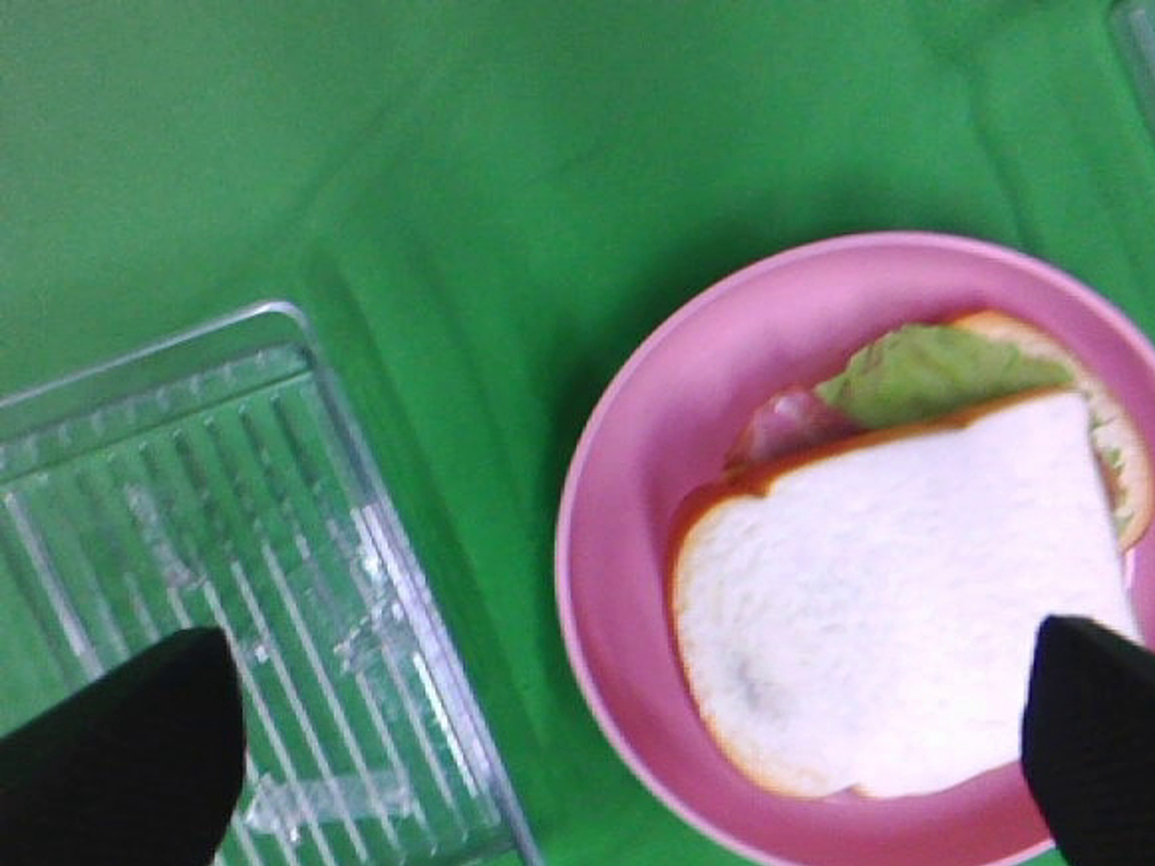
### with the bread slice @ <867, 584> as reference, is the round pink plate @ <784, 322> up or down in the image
up

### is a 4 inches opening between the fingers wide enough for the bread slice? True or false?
false

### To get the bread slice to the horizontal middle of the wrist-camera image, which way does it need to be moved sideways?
left

